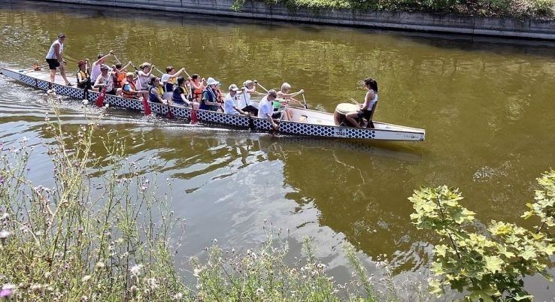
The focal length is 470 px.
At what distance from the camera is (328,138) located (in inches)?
536

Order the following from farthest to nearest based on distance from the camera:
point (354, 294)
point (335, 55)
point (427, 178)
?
point (335, 55) → point (427, 178) → point (354, 294)

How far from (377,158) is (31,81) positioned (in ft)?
43.1

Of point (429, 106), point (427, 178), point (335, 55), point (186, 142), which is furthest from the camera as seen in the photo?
point (335, 55)

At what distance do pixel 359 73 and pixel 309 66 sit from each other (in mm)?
2458

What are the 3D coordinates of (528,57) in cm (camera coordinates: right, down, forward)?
(1190, -444, 2231)

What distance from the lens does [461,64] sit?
21531 millimetres

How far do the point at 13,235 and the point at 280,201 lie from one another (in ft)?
20.8

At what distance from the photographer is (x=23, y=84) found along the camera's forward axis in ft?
58.9

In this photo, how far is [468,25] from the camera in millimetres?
26250

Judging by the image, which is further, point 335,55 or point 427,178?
point 335,55

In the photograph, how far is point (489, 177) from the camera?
11.6m

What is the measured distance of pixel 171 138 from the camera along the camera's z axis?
546 inches

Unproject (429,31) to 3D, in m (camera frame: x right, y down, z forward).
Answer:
(8.76, -6.93, 27.19)

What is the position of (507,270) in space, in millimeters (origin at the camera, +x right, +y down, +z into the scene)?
(2457, 1275, 5031)

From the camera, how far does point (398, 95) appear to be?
1766cm

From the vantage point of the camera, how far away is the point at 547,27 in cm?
2483

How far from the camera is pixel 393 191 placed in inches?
434

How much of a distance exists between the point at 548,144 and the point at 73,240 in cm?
1288

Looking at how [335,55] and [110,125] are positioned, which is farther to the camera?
[335,55]

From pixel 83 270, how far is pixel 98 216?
2.88 feet

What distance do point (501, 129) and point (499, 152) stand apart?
1839mm

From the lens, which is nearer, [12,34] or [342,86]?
[342,86]
